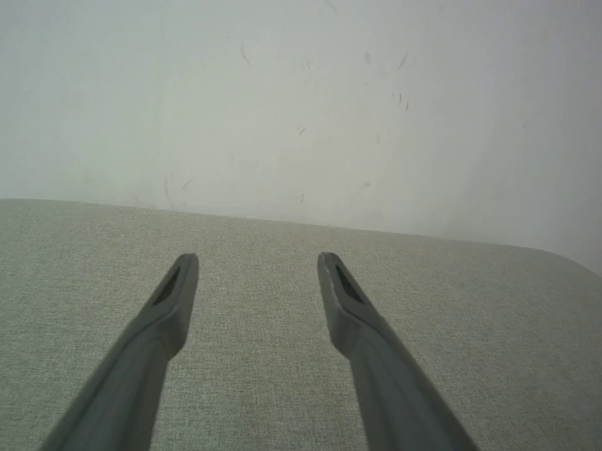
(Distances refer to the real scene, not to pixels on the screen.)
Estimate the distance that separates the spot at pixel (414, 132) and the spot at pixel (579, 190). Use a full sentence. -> A string stretched from the spot at pixel (414, 132) to the spot at pixel (579, 190) would measure 43.1 cm.
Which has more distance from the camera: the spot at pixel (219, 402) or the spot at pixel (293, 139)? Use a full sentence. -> Of the two, the spot at pixel (293, 139) and the spot at pixel (219, 402), the farther is the spot at pixel (293, 139).
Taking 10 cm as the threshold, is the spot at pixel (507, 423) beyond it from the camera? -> yes
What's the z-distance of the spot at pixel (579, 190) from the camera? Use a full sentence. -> The spot at pixel (579, 190) sits 71.0 cm from the camera.
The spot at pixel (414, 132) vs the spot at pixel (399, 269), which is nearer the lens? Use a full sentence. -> Checking the spot at pixel (414, 132) against the spot at pixel (399, 269), the one with less depth is the spot at pixel (399, 269).
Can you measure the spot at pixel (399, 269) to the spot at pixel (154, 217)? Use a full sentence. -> The distance of the spot at pixel (399, 269) from the spot at pixel (154, 217) is about 32.3 cm.
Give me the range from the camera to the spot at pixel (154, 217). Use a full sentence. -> The spot at pixel (154, 217) is at a depth of 40.6 cm.
